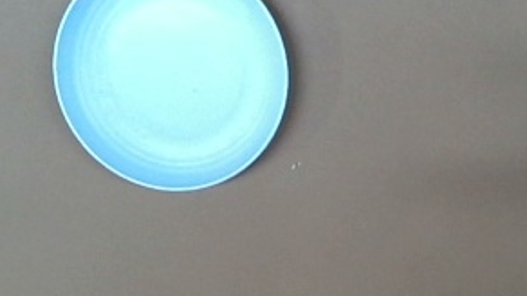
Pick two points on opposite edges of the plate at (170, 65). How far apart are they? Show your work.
Physical size: about 19.8 cm
Edges: (55, 72), (287, 72)
Size in the image = 287 - 55 = 232 px
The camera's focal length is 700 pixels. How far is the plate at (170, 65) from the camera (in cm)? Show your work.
Distance from the camera = focal length * physical size / size in the image = 700 * 19.8 / 232 = 59.7 cm
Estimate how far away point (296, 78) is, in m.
0.599
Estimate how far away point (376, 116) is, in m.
0.603
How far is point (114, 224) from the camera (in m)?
0.641
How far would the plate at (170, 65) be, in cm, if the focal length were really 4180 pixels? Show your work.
Distance from the camera = focal length * physical size / size in the image = 4180 * 19.8 / 232 = 356.7 cm
